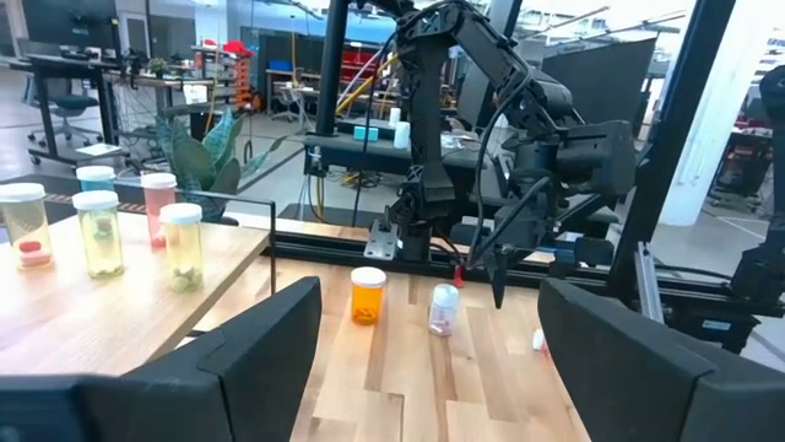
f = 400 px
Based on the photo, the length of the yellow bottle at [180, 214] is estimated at 6.6 cm.
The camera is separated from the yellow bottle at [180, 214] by 27.6 cm.
